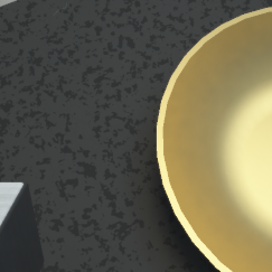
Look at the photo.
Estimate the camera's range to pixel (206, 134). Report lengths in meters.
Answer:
Pixel (206, 134) sits about 0.263 m away.
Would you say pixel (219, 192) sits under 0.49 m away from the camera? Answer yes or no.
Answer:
yes
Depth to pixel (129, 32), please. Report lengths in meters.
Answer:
That's 0.306 m.
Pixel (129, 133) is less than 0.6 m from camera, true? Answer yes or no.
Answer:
yes
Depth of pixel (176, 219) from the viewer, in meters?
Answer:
It's 0.255 m away.
